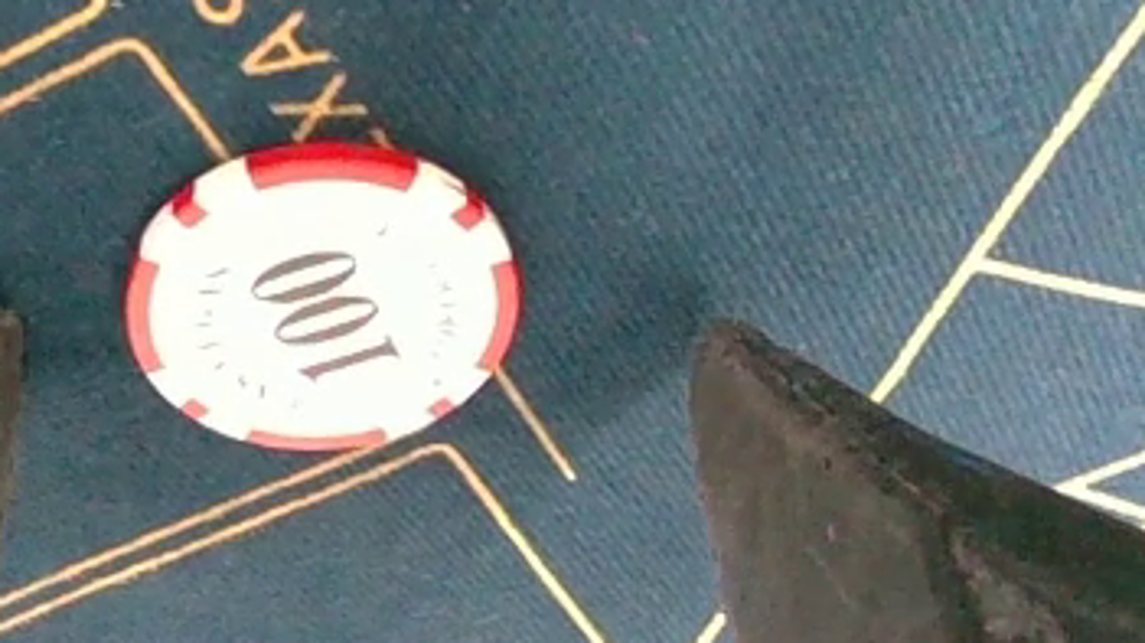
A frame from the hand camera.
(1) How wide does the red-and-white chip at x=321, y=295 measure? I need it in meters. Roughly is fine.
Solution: About 0.04 m across.
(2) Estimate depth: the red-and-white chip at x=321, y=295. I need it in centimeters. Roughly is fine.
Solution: The red-and-white chip at x=321, y=295 sits about 14 cm away.
